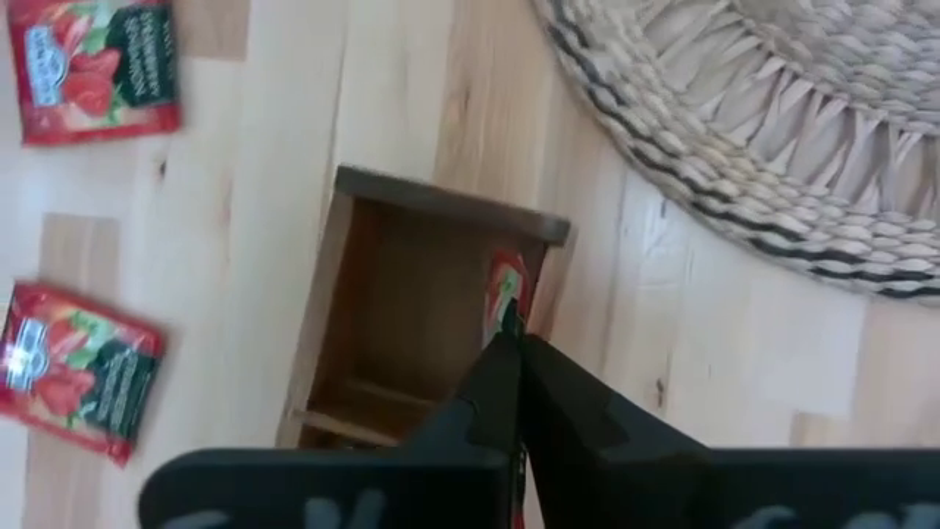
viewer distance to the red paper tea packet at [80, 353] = 20.7cm
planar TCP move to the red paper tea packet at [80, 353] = 18.1cm to the left; 5.2cm down
